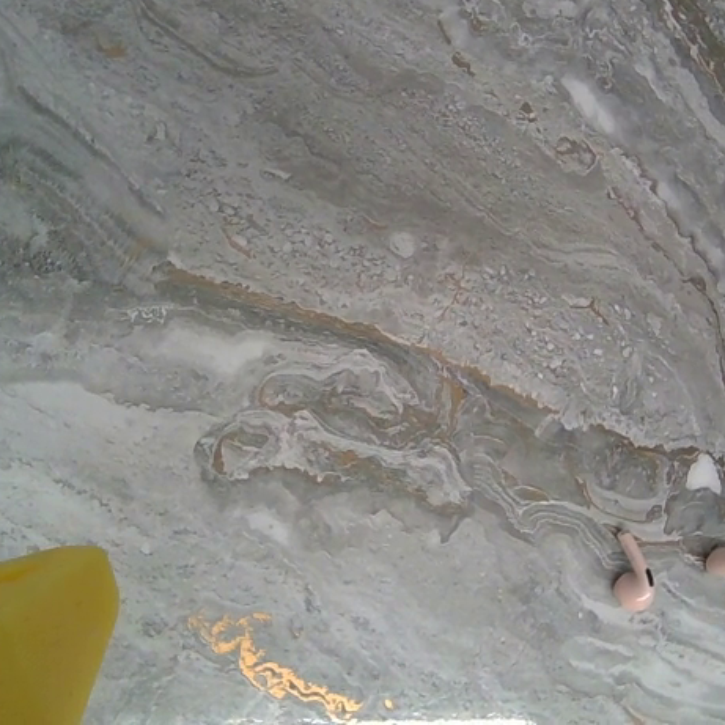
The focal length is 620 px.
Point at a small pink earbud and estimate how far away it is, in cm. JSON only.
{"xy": [636, 587], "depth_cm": 26.5}
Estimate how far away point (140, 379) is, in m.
0.206
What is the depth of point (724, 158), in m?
0.306
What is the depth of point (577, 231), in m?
0.272
